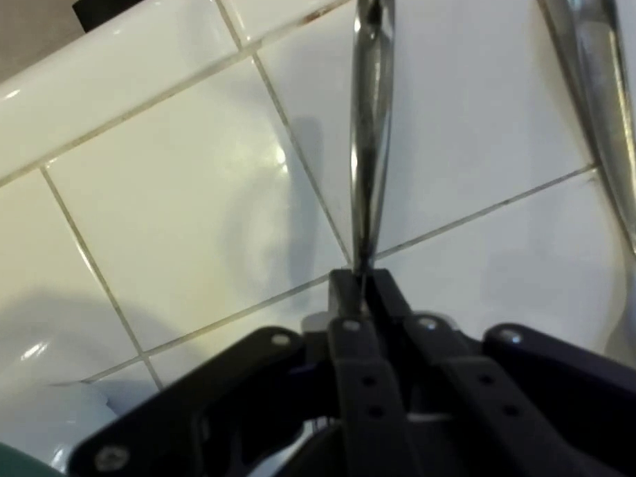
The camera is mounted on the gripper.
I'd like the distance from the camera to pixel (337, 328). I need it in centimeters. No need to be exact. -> Close to 13 cm.
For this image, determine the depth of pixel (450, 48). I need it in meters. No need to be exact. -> That's 0.22 m.
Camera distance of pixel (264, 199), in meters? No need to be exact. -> 0.23 m, roughly.
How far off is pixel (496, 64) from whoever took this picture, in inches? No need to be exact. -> The depth is 9 in.
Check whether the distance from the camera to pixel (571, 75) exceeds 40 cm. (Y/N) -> N
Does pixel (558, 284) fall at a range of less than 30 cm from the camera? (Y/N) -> Y
